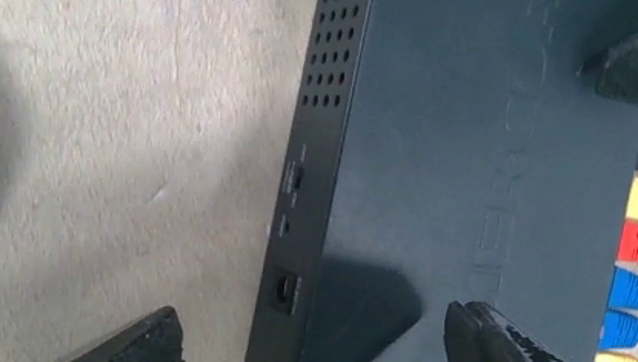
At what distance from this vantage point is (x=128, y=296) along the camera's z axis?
14.7 cm

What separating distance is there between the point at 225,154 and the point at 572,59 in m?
0.093

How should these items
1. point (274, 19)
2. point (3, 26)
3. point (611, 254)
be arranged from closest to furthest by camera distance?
point (3, 26) → point (274, 19) → point (611, 254)

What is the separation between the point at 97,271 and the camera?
0.144 m

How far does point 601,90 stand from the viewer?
6.49 inches

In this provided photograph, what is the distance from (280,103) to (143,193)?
0.039 metres

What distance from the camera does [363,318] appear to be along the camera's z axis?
0.148 meters

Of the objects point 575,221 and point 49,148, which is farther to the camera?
point 575,221

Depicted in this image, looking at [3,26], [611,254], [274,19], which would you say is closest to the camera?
[3,26]

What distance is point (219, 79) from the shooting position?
0.153 m

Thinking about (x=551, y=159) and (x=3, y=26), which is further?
(x=551, y=159)

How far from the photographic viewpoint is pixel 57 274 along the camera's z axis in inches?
5.50

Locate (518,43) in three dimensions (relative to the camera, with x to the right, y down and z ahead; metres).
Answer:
(0.049, -0.034, 0.161)

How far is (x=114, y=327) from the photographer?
14.6 cm

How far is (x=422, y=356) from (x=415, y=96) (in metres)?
0.062

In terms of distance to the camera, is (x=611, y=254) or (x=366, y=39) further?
(x=611, y=254)

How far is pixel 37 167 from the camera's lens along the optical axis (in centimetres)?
13.6

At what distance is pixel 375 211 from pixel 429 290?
0.98 inches

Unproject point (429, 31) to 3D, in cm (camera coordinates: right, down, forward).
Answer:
(2.5, -3.3, 14.9)

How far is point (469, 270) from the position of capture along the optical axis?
6.30 inches

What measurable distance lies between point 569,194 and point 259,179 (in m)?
0.082

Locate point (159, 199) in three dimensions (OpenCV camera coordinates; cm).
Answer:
(-3.5, 0.4, 14.9)

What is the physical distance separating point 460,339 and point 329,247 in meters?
0.034
